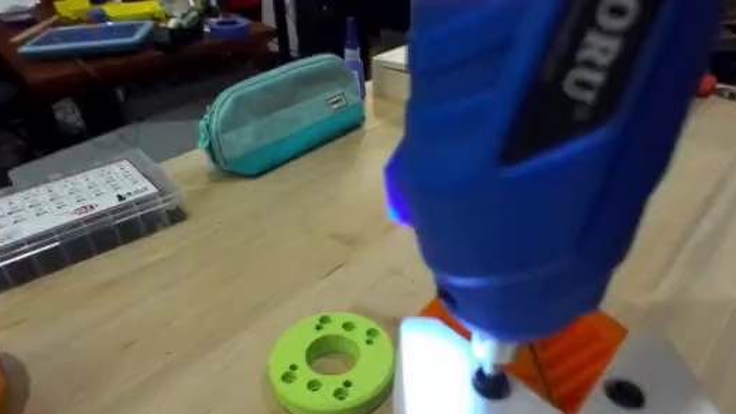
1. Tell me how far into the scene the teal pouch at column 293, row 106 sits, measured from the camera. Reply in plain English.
The depth of the teal pouch at column 293, row 106 is 63.9 centimetres.
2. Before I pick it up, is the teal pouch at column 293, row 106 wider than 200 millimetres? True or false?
false
